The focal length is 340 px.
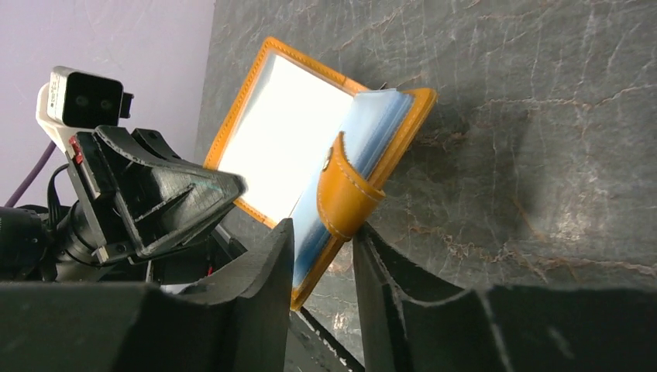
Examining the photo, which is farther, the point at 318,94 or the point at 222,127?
the point at 222,127

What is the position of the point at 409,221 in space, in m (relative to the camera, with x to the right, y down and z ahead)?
(0.045, 0.018, 0.181)

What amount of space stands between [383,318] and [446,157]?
0.112 m

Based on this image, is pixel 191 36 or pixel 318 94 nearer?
pixel 318 94

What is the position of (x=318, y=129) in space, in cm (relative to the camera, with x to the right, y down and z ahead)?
(-0.4, -3.1, 18.0)

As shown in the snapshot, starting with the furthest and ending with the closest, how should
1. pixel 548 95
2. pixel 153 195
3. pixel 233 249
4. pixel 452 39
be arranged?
pixel 233 249 > pixel 153 195 > pixel 452 39 > pixel 548 95

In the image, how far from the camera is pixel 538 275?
12.6cm

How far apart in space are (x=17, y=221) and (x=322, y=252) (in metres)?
0.248

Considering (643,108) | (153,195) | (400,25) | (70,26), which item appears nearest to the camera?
(643,108)

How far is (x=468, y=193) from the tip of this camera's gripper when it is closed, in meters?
0.068

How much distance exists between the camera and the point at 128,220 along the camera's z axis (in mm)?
225

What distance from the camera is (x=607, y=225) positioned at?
4.35 inches

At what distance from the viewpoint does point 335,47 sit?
0.257 metres

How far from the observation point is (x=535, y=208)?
0.129 metres

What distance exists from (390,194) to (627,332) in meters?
0.165

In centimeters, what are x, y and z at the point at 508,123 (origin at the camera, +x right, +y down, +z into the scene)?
(7.7, -2.7, 14.1)

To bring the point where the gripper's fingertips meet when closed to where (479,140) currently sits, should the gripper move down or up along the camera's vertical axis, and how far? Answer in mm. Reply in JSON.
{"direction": "up", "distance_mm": 38}

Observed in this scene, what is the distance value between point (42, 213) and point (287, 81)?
25.7cm

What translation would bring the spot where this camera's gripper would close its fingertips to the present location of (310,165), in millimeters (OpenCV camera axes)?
(-7, -29, 33)

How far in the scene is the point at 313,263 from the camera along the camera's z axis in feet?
0.446

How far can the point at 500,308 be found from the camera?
1.28 inches

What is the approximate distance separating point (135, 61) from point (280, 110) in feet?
1.836

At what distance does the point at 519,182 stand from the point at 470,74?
58 mm

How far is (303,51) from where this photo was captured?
300 mm

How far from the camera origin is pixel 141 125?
2.089ft

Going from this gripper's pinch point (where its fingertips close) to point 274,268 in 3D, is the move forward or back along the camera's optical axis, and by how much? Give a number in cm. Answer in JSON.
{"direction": "back", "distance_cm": 5.6}
